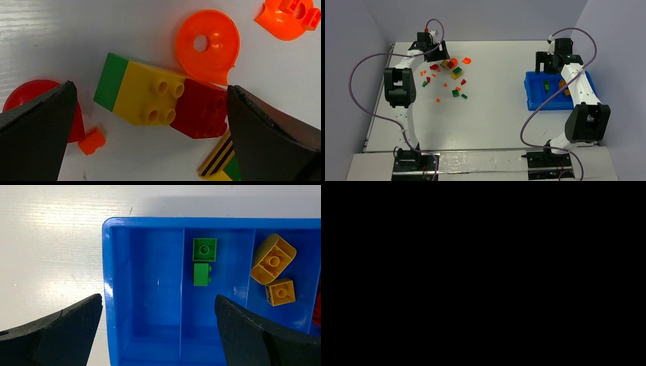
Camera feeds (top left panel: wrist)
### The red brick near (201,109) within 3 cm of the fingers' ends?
Nope.

